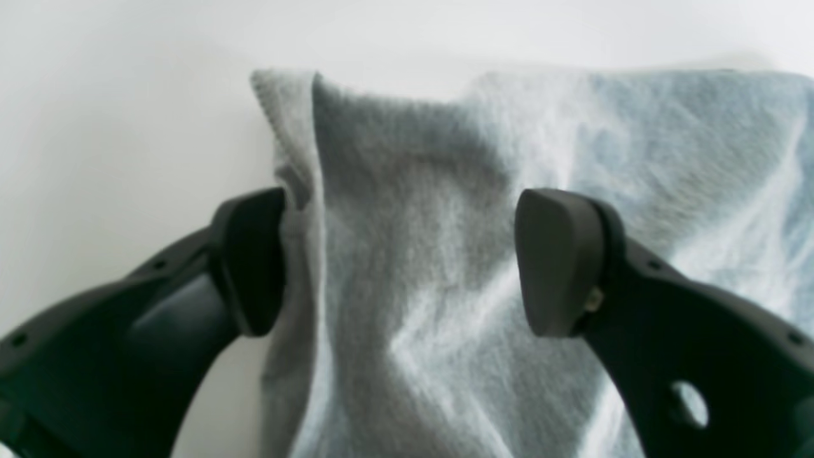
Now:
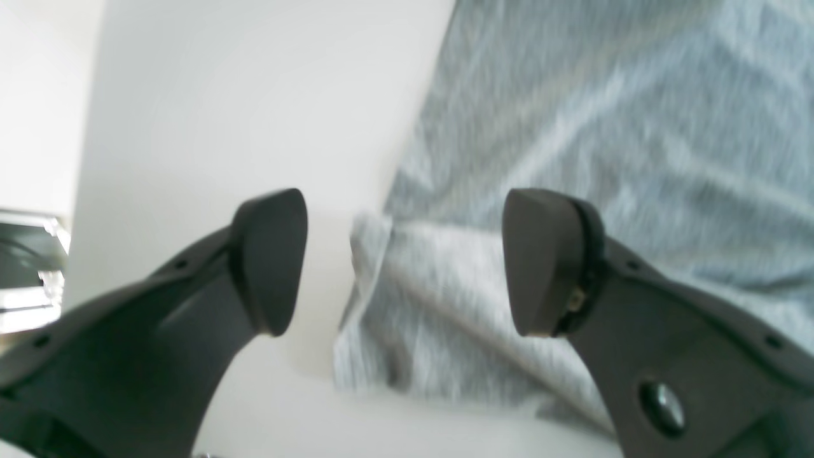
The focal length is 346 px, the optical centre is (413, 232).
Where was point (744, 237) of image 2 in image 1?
hidden
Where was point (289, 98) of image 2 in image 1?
out of view
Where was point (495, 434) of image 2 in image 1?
out of view
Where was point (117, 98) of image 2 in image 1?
out of view
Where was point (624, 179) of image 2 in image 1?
hidden
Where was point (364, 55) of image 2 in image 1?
out of view
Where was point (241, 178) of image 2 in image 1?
out of view
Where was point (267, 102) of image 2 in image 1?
out of view
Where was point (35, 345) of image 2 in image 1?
on the gripper
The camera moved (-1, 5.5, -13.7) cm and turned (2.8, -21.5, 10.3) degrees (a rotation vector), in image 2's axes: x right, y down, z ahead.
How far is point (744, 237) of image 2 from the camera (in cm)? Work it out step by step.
Same point in image 1: hidden, so can't triangulate
Depth ≈ 23.0 cm
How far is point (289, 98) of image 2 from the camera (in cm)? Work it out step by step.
Same point in image 1: out of view, so can't triangulate
Depth ≈ 26.6 cm
